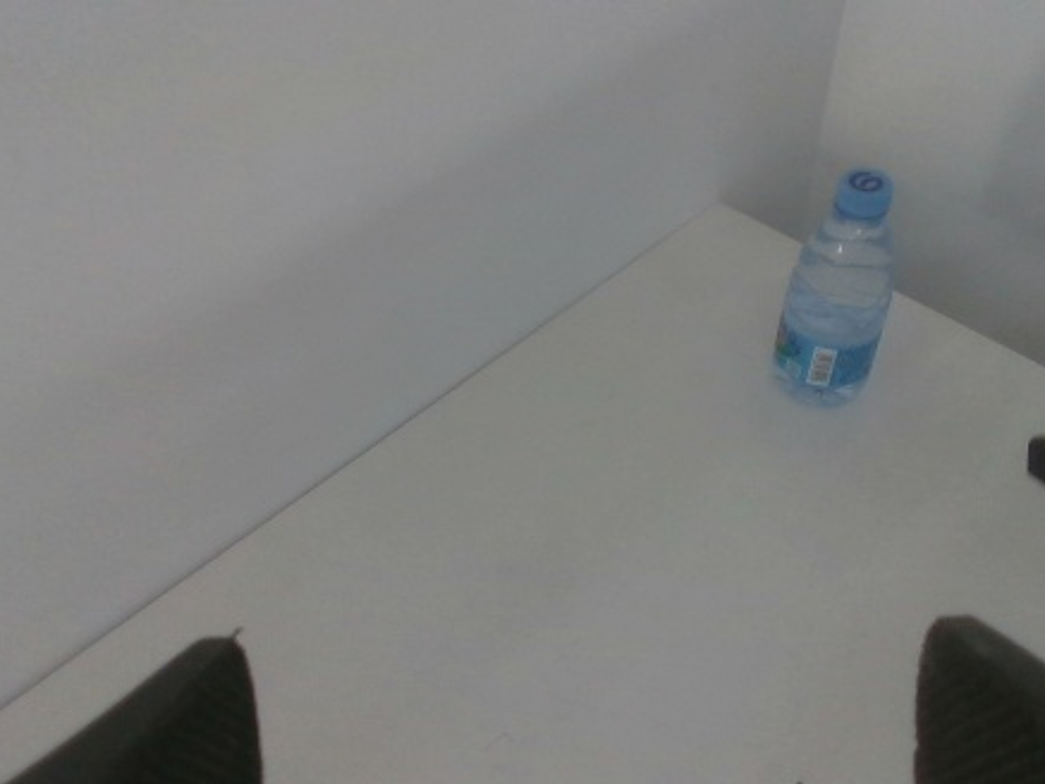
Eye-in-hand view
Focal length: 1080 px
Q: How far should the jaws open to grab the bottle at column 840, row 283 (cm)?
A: Maybe 6 cm.
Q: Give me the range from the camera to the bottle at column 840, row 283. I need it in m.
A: Somewhere near 0.66 m.
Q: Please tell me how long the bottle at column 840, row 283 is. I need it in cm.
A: I'd say 15 cm.
